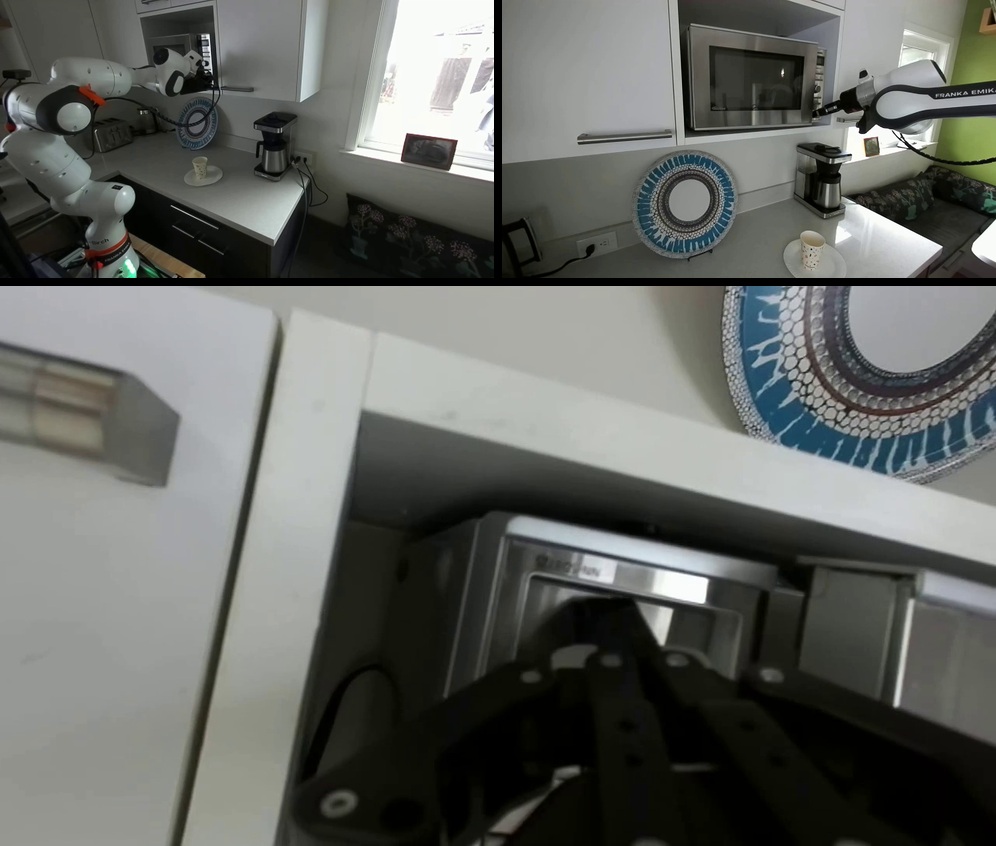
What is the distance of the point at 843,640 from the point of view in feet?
0.558

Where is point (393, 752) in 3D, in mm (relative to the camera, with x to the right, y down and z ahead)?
(-18, 31, 95)

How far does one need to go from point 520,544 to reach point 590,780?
0.073m

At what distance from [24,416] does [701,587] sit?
0.508ft

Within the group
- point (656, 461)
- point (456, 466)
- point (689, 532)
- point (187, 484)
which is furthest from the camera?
point (689, 532)

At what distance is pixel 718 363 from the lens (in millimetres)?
584

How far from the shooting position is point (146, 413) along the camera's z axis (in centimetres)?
10.5

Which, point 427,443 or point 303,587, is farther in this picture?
point 427,443

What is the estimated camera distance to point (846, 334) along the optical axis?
0.532m

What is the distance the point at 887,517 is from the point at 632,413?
0.088 meters

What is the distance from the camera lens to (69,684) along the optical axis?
119 mm

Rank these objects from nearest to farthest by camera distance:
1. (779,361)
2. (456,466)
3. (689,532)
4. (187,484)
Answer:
(187,484) < (456,466) < (689,532) < (779,361)

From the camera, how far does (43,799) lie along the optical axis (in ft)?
0.389

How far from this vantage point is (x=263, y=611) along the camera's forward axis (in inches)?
5.07

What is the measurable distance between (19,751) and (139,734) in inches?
0.85

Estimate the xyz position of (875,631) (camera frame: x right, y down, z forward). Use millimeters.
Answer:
(108, 19, 165)

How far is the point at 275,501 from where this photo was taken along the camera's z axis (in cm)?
12.8

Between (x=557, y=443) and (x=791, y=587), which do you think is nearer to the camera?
(x=557, y=443)

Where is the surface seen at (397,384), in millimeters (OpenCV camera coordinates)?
(-24, -43, 132)

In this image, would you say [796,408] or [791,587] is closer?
[791,587]

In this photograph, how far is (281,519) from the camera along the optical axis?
128 millimetres

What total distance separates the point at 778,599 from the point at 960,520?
6.4 cm

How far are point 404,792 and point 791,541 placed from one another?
0.540 ft
